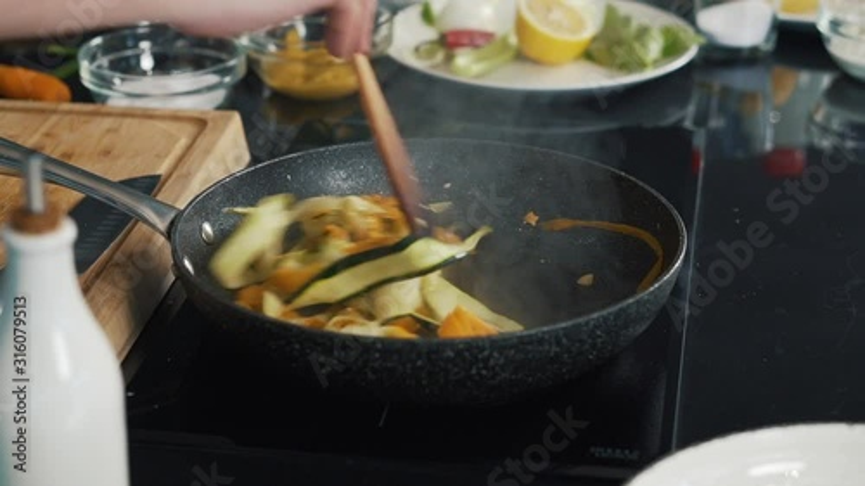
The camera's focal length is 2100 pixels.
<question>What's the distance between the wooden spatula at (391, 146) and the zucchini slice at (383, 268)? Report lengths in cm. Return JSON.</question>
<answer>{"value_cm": 7.2}</answer>
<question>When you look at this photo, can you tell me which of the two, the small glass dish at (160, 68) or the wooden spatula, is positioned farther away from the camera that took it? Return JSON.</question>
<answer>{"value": "small glass dish"}</answer>
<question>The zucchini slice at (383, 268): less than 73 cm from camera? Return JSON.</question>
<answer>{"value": false}</answer>
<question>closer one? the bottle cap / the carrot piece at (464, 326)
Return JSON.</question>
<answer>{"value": "bottle cap"}</answer>
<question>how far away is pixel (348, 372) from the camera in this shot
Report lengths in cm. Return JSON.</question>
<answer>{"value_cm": 102.2}</answer>
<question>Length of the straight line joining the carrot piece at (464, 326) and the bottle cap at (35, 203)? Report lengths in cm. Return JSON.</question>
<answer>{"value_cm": 28.4}</answer>
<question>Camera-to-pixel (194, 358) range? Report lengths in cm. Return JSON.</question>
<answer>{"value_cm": 113.6}</answer>
